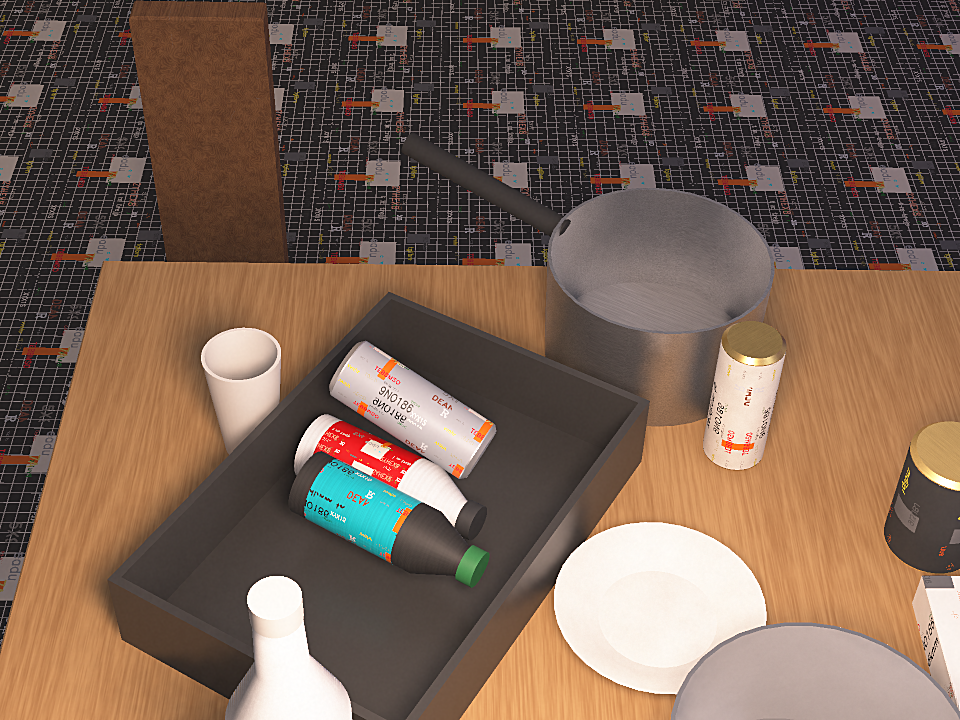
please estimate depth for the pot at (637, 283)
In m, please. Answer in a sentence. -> The depth at the pot at (637, 283) is 1.5 metres.
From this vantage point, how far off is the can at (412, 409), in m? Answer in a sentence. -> The z-distance from the camera to the can at (412, 409) is 1.2 metres.
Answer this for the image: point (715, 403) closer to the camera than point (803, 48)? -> yes
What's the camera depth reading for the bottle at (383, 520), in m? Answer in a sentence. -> The depth at the bottle at (383, 520) is 1.2 metres.
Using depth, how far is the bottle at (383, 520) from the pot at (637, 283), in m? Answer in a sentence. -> The actual distance between the bottle at (383, 520) and the pot at (637, 283) is close to 0.4 metres.
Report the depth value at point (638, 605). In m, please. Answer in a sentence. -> Relative to the camera, point (638, 605) sits at a depth of 1.2 metres.
